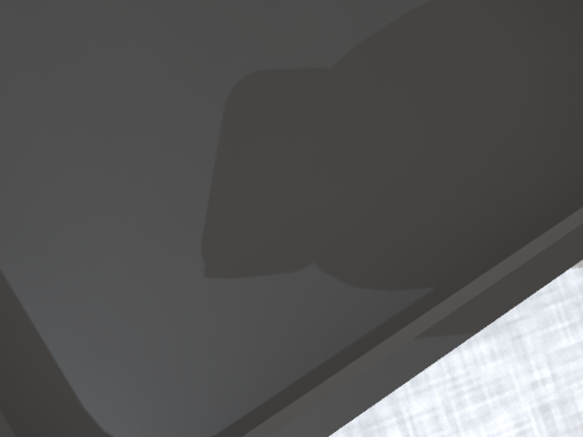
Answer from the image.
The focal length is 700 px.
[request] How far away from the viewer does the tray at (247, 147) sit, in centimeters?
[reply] approx. 18.2 cm
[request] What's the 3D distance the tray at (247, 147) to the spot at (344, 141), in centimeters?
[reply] approx. 2.6 cm
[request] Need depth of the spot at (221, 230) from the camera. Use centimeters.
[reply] approx. 17.9 cm
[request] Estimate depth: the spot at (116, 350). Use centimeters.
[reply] approx. 17.3 cm
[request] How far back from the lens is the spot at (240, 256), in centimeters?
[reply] approx. 17.9 cm
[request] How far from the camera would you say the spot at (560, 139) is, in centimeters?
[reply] approx. 19.1 cm
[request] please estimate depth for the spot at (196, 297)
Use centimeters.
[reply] approx. 17.7 cm
